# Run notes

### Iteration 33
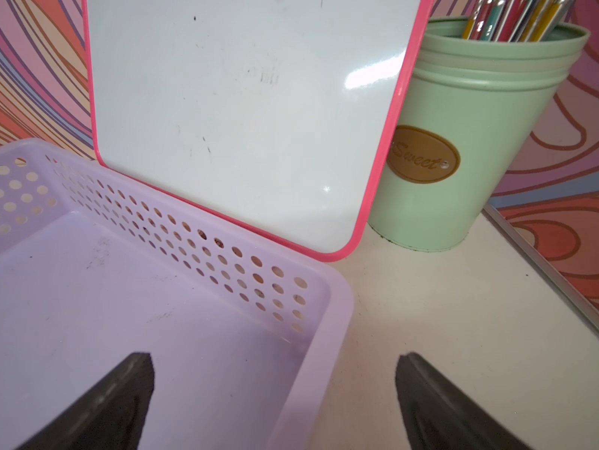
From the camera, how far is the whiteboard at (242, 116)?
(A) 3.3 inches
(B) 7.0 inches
B

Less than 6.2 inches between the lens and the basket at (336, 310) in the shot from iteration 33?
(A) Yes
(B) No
A

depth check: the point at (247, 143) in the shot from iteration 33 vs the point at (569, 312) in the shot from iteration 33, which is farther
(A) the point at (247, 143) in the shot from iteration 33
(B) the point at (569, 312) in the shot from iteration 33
B


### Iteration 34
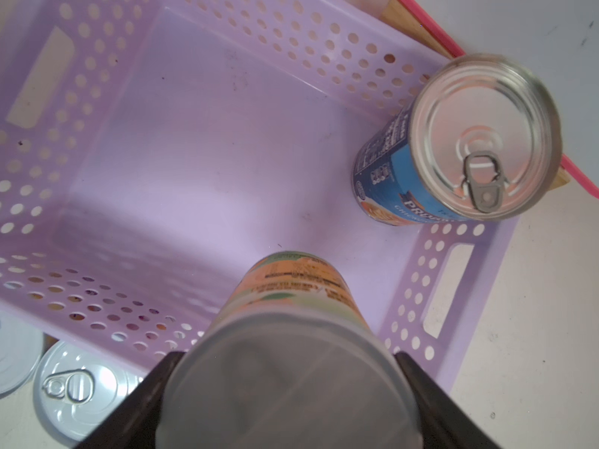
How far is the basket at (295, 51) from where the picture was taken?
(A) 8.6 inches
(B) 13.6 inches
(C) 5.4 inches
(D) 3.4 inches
A

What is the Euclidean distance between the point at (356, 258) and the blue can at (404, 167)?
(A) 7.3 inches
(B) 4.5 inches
B

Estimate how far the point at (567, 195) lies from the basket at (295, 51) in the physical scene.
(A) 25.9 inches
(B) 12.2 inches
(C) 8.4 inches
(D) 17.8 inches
B


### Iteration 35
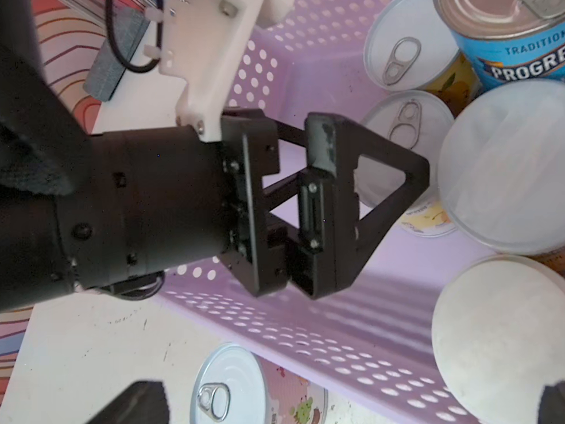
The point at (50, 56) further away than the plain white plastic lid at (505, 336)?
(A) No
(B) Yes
B

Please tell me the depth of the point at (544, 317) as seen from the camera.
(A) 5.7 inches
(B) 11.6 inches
A

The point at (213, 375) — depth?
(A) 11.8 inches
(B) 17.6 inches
A


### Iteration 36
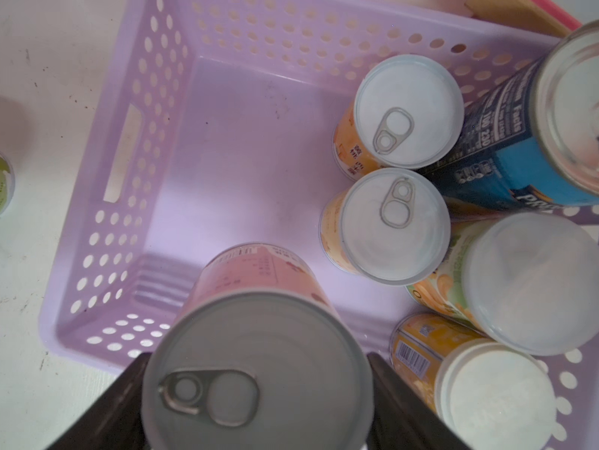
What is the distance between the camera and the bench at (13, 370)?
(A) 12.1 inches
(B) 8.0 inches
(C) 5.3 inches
B

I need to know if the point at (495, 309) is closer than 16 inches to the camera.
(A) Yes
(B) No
A

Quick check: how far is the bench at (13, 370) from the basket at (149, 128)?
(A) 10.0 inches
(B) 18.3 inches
A

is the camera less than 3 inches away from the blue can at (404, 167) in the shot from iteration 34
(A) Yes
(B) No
B

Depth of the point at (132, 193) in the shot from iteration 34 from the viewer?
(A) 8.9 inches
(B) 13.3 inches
A

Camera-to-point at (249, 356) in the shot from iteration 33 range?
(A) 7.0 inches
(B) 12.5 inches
A

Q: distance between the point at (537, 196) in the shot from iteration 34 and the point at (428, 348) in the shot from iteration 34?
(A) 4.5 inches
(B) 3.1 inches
A

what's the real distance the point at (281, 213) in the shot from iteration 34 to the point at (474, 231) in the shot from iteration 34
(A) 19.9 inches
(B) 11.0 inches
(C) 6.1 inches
C

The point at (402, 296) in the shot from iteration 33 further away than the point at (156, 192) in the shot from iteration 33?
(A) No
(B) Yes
B

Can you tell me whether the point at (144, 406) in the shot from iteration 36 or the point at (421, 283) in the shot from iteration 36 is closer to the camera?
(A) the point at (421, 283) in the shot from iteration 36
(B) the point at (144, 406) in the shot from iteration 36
B

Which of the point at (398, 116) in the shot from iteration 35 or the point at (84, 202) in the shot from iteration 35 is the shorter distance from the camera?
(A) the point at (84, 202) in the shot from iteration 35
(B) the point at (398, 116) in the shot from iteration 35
A

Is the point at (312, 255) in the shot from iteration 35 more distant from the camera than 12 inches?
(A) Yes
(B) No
B

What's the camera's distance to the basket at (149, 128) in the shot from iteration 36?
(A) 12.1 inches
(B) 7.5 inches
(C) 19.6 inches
B

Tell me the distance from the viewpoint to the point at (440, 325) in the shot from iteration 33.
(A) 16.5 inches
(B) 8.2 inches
B

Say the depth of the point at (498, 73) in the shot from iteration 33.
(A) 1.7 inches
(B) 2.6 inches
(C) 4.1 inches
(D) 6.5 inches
D

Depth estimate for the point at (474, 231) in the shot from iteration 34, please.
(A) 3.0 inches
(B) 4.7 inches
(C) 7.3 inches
C

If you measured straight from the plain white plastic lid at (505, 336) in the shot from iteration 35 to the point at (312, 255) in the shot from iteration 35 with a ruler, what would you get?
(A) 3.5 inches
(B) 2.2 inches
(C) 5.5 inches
A

